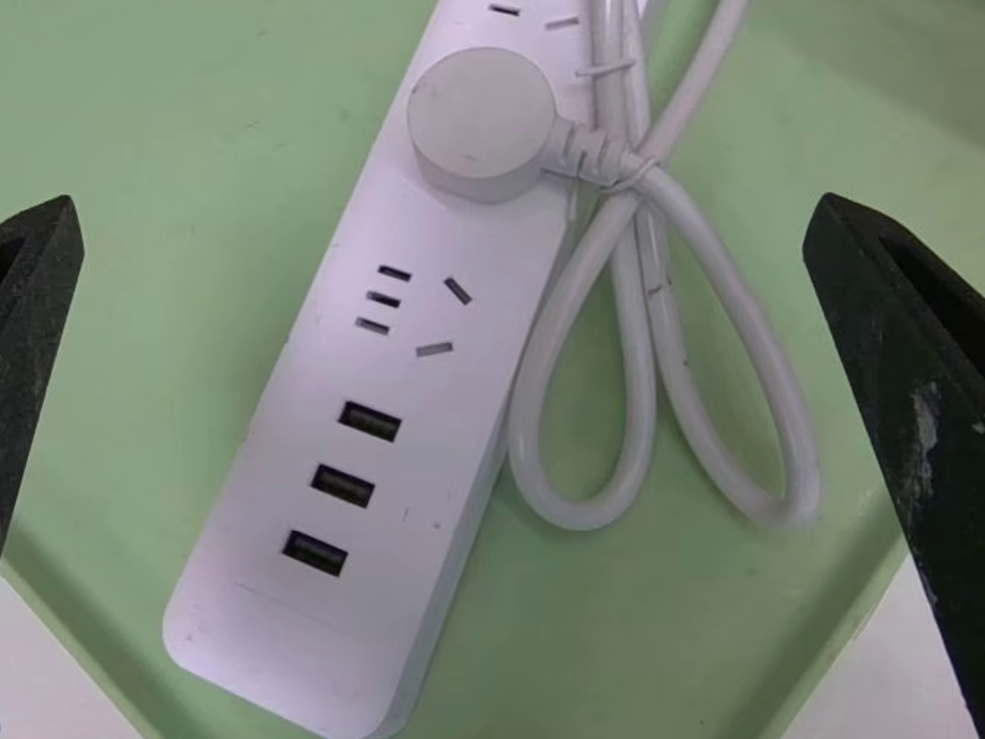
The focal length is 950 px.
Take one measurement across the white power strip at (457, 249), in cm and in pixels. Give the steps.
Actual size ≈ 4.7 cm
Endpoints: (346, 209), (547, 282)
Size in the image = sqrt((547 - 346)^2 + (282 - 209)^2) = 214 px
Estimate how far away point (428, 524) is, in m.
0.184
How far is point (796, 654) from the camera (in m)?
0.189
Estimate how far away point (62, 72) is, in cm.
28.4
